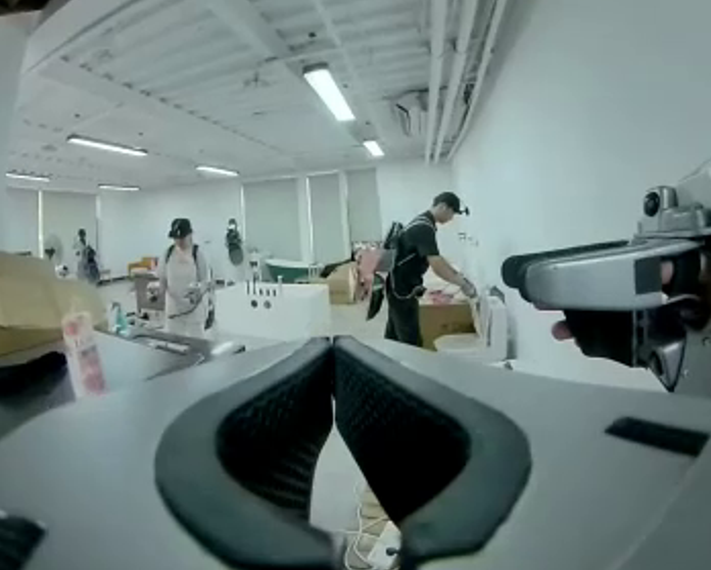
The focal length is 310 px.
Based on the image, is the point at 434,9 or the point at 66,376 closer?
the point at 66,376

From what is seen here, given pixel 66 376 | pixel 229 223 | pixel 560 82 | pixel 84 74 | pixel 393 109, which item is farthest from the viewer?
pixel 229 223

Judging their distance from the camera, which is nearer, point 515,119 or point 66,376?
point 66,376

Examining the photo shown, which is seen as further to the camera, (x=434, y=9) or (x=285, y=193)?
(x=285, y=193)

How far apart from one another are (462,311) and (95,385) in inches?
115.06

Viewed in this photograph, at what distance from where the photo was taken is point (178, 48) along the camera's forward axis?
161.7cm

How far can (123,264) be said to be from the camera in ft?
16.098

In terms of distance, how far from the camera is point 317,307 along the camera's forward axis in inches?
159.37

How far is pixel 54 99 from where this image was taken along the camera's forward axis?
1867 millimetres

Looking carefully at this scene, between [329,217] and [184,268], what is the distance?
10.714 feet

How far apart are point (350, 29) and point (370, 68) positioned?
26.47 inches

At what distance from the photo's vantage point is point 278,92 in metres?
2.683

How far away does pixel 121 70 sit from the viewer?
173.9cm

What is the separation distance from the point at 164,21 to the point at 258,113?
193.3 centimetres

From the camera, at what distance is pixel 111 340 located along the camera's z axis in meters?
0.821

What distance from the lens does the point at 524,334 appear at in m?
2.307

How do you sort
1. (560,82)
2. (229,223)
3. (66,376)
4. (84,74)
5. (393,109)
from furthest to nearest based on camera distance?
(229,223), (393,109), (84,74), (560,82), (66,376)

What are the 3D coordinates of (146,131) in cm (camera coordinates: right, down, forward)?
(-286.7, -193.7, 323.9)

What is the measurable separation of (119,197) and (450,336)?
6.013 metres

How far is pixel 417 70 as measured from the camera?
7.989 feet

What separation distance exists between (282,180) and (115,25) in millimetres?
3954

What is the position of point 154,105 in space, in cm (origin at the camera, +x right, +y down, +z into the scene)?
(-212.6, -177.7, 242.4)

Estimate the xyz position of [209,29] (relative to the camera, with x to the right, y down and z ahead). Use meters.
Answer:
(-1.005, -1.707, 1.473)
